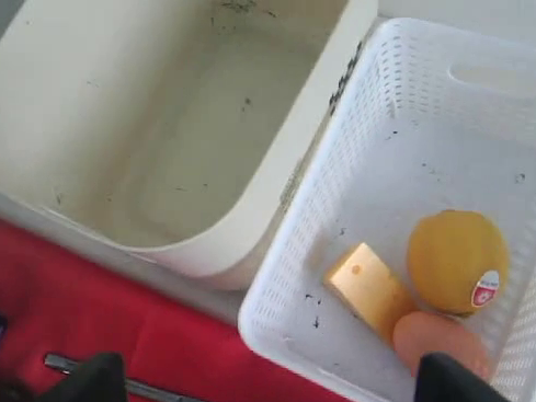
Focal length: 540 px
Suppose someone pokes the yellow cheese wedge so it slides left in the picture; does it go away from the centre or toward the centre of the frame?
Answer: toward the centre
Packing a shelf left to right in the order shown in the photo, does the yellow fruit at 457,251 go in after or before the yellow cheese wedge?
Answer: after
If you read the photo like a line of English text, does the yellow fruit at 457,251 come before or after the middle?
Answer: after
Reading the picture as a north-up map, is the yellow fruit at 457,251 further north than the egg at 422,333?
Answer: yes
